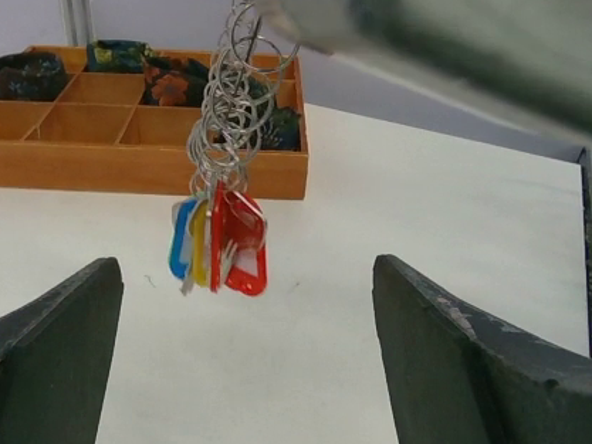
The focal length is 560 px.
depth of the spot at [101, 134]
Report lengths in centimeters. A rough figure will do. It's 56 cm away.
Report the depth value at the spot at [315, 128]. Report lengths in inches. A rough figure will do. The spot at [315, 128] sits about 25 in away.
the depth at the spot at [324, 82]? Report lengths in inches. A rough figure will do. Maybe 29 in.
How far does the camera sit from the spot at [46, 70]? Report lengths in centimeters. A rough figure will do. Its depth is about 59 cm.
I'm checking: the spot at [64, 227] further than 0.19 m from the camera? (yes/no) Yes
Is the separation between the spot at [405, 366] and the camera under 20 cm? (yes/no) Yes
